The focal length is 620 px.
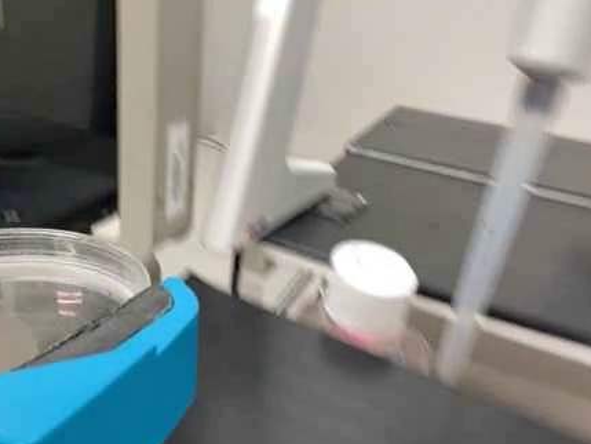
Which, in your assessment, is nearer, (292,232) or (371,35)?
(292,232)

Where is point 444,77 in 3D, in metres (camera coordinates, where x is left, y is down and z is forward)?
(-0.212, -0.206, 0.911)

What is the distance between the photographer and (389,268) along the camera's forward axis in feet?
0.96

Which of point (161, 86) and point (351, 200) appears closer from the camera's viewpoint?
point (161, 86)

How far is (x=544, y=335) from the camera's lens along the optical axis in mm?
330

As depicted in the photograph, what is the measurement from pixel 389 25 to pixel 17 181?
699 mm

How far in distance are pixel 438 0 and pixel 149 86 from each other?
0.71 metres

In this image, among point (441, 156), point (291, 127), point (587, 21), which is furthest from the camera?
point (441, 156)

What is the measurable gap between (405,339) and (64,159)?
0.765ft

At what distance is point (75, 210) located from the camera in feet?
1.06

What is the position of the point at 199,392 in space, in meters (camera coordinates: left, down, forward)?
(0.037, 0.065, 0.234)

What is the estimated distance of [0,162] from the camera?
1.183 feet

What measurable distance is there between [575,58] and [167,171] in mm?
189

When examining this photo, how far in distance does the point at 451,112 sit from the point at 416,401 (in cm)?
72.9

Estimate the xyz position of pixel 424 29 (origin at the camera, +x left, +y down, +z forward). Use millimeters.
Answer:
(-182, -272, 901)

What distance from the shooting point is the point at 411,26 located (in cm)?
90.7

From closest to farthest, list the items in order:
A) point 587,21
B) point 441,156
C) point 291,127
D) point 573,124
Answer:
1. point 587,21
2. point 291,127
3. point 441,156
4. point 573,124

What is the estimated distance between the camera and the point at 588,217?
51.5 centimetres

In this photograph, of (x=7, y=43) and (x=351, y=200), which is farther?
(x=7, y=43)

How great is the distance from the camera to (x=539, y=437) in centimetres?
24.4

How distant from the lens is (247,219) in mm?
346

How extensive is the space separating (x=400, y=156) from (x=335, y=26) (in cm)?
42.4

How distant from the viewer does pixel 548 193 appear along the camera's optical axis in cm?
56.0
